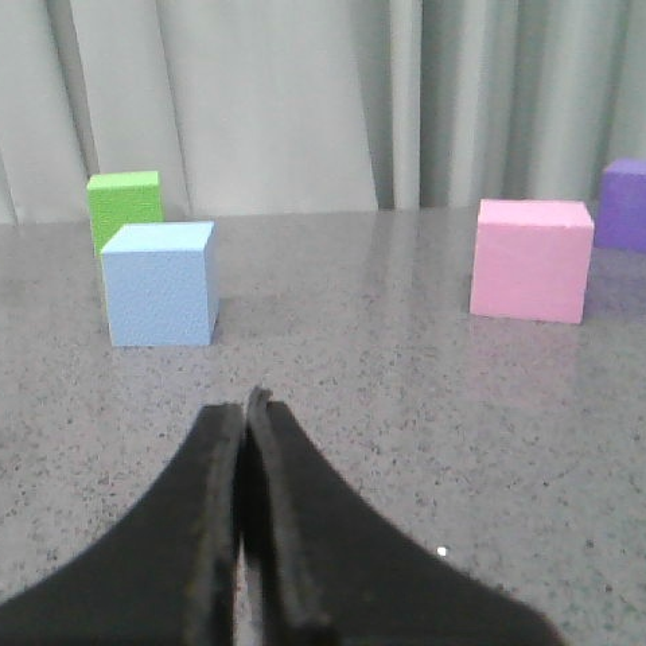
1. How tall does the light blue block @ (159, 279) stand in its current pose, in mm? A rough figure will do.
61
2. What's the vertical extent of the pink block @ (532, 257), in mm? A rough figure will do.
61
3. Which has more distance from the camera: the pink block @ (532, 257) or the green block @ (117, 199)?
green block
